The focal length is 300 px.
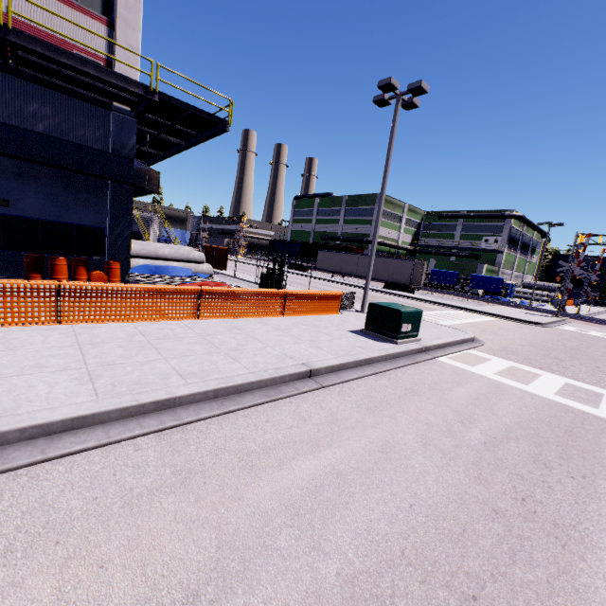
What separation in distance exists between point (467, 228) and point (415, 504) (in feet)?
211

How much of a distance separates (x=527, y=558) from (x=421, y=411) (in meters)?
2.87

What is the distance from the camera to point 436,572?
2.72 metres

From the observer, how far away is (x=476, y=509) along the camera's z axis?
3525mm

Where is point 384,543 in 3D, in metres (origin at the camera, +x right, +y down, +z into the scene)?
(0.80, 2.33, 2.94)

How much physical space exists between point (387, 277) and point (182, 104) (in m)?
26.8

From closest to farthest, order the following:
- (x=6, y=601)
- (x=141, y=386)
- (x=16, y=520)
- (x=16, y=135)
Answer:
(x=6, y=601) < (x=16, y=520) < (x=141, y=386) < (x=16, y=135)

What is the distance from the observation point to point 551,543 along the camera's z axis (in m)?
3.20

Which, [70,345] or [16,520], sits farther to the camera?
[70,345]

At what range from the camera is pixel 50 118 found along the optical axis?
477 inches

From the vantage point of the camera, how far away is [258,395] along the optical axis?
5.42 metres

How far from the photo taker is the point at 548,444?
524cm

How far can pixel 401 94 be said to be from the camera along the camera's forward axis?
1334 cm

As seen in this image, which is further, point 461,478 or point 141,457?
point 461,478

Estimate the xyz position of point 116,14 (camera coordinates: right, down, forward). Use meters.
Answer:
(-7.75, -12.01, 12.62)

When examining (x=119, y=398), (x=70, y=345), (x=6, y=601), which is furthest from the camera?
(x=70, y=345)

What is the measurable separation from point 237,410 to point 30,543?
8.87 feet

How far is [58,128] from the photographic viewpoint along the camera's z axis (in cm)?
1232

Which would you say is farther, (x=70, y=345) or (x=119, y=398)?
(x=70, y=345)

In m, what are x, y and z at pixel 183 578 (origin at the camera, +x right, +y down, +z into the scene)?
(-0.95, 2.17, 2.39)

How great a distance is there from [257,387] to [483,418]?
443cm

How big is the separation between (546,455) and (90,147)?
54.7ft

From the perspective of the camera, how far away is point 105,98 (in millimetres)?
12938
